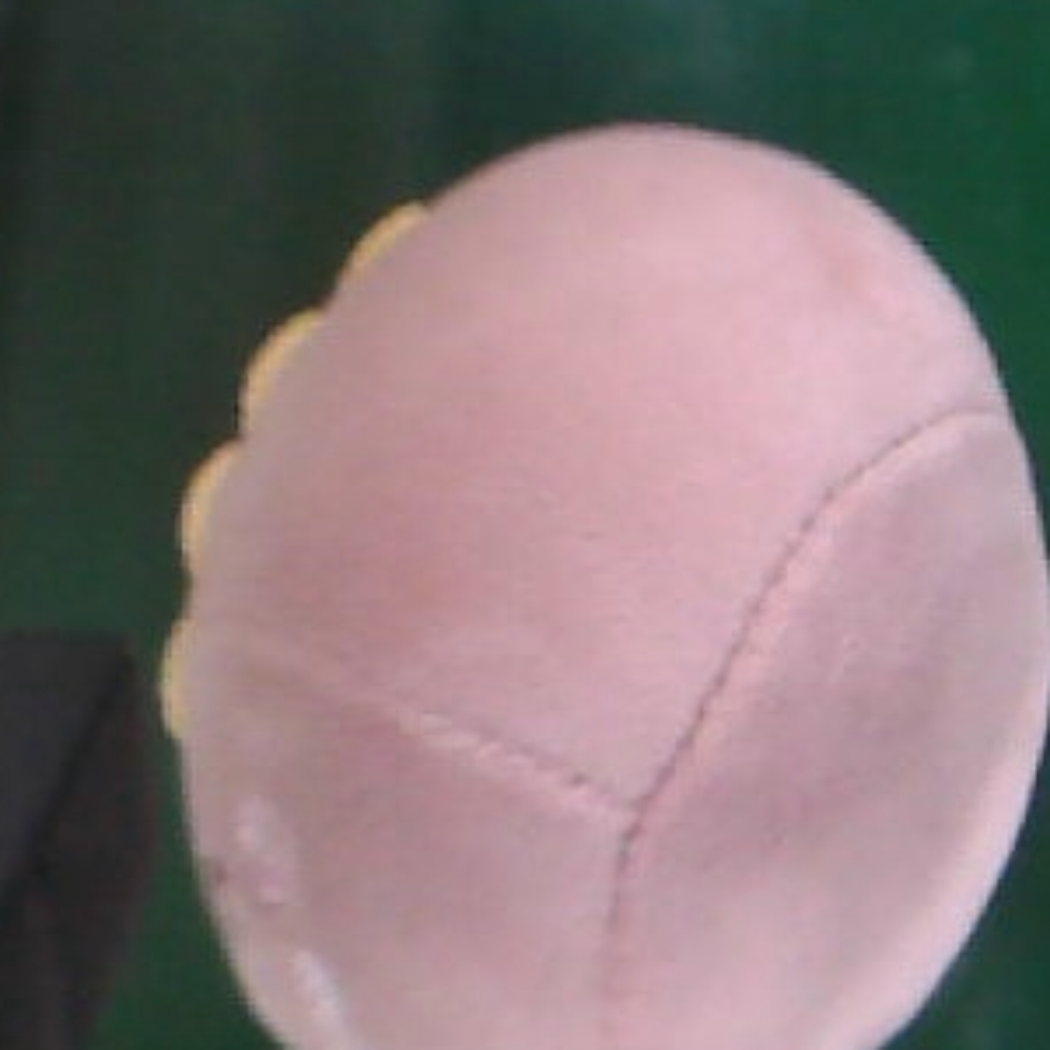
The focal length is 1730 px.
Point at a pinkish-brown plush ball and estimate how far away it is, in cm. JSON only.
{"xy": [614, 659], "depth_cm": 12.6}
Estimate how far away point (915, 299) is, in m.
0.145
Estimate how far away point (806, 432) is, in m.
0.132
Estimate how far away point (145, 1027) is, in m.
0.204
